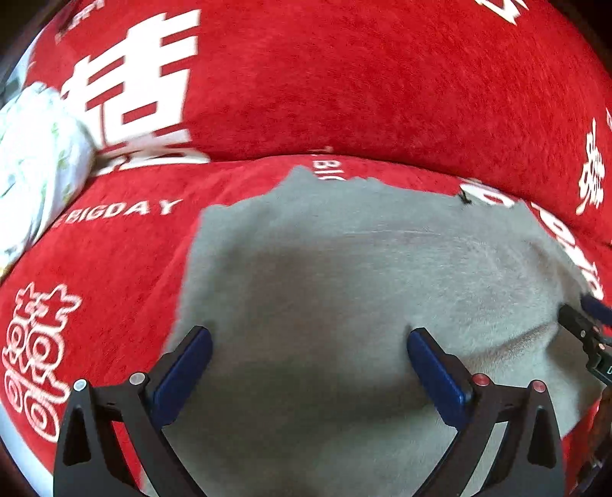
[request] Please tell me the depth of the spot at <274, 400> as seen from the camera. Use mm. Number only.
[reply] 91
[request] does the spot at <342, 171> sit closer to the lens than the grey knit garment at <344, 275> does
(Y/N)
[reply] N
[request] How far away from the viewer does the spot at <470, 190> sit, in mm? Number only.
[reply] 269
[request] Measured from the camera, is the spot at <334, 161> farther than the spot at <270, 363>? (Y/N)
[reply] Y
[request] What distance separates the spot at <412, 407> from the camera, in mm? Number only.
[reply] 87
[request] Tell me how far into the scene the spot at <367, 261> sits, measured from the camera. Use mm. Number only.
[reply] 143
